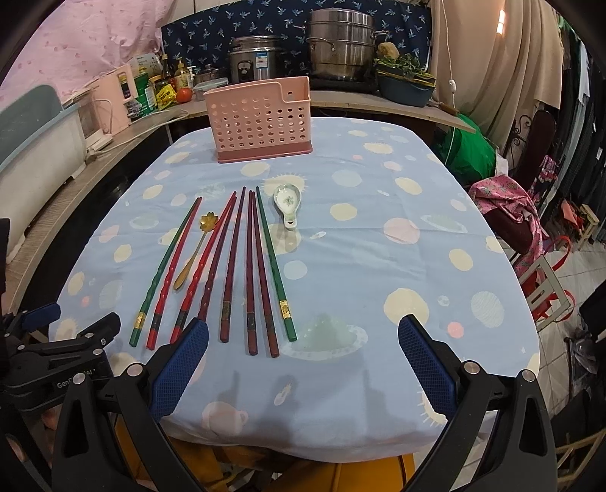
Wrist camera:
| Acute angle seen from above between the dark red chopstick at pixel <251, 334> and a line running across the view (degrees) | 81 |
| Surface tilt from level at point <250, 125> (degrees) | 90 |
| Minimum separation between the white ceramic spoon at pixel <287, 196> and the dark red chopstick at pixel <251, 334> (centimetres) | 3.0 |
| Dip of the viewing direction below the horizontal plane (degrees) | 48 |
